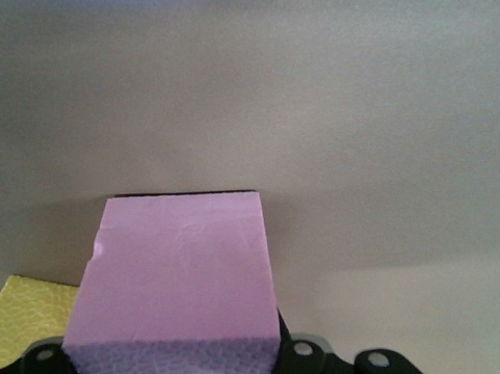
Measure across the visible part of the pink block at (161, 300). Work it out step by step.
Physical size ~ 5.8 cm
Edges: (77, 300), (274, 300)
Size in the image = 274 - 77 = 197 px
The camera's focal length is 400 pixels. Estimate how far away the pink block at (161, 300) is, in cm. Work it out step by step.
Depth = focal length * physical size / size in the image = 400 * 5.8 / 197 = 11.8 cm
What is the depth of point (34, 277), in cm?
18.7
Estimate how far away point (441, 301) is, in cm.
19.4
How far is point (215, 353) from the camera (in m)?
0.108
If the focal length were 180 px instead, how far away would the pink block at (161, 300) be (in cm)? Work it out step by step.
Depth = focal length * physical size / size in the image = 180 * 5.8 / 197 = 5.3 cm
